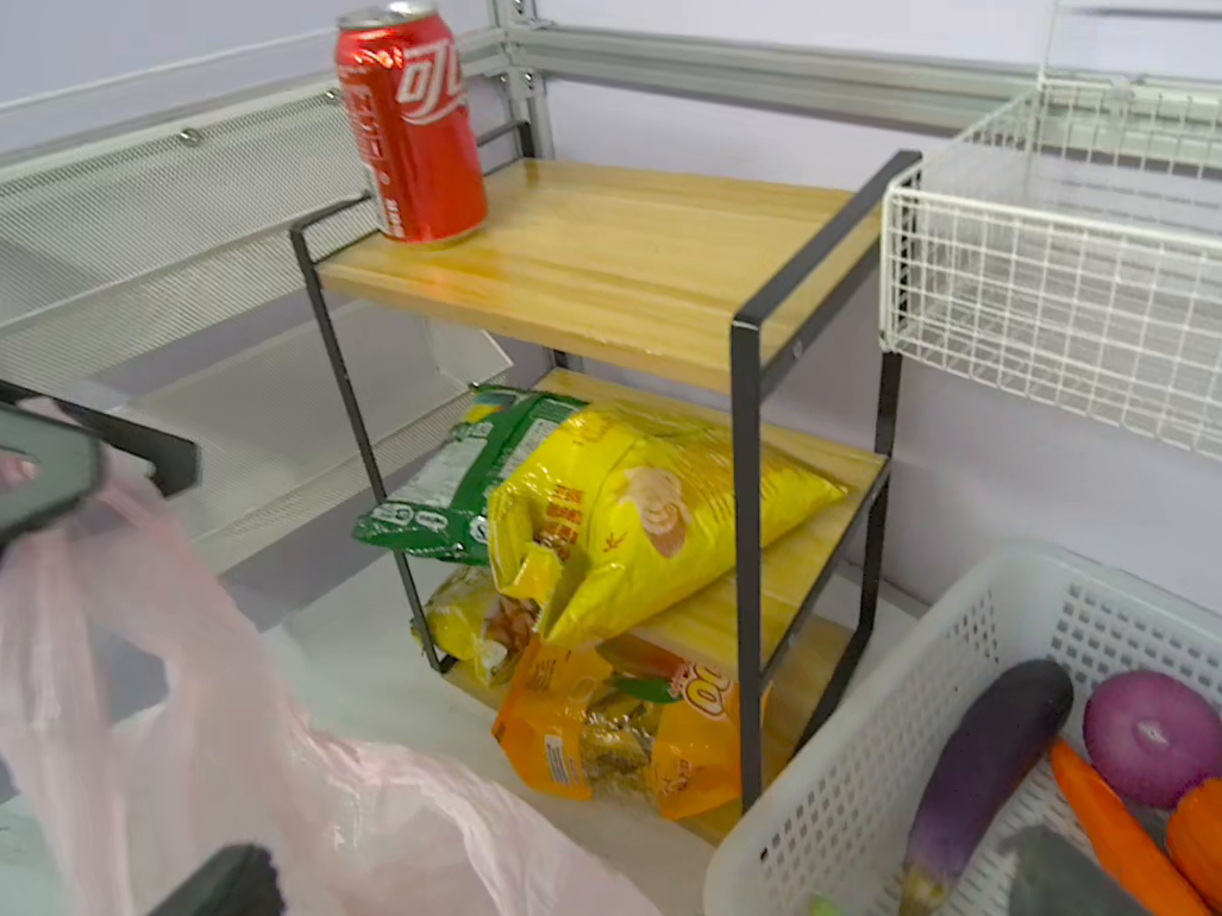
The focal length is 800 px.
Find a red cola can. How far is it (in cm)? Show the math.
Position in the image: (401, 93)
Edge pixels: (355, 134), (468, 111)
Apparent size = sqrt((468 - 355)^2 + (134 - 111)^2) = 115 px
Real size: about 6.1 cm
Distance = focal length * real size / apparent size = 800 * 6.1 / 115 = 42.4 cm
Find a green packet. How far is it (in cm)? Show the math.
Position in the image: (433, 514)
Edge pixels: (415, 555), (517, 390)
Apparent size = sqrt((517 - 415)^2 + (555 - 390)^2) = 194 px
Real size: about 13.1 cm
Distance = focal length * real size / apparent size = 800 * 13.1 / 194 = 54.0 cm
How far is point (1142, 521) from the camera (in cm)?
52.7
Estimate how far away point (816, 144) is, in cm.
57.7
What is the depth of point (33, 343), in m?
0.45
